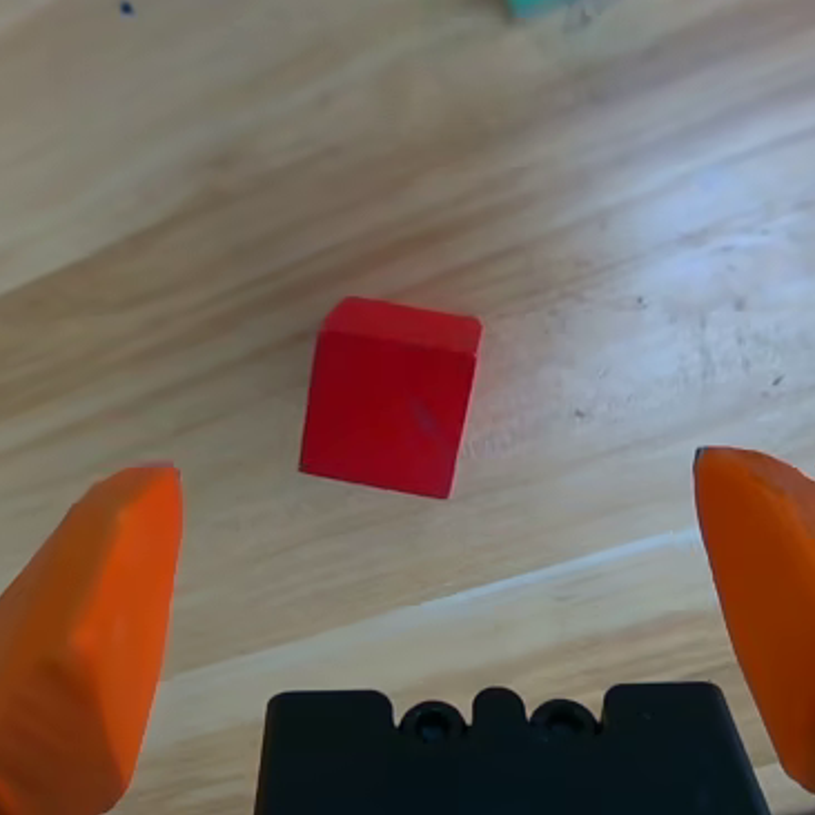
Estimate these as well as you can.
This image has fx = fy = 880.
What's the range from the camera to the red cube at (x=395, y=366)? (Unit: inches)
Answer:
roughly 8.4 in
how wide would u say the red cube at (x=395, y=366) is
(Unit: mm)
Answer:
roughly 38 mm
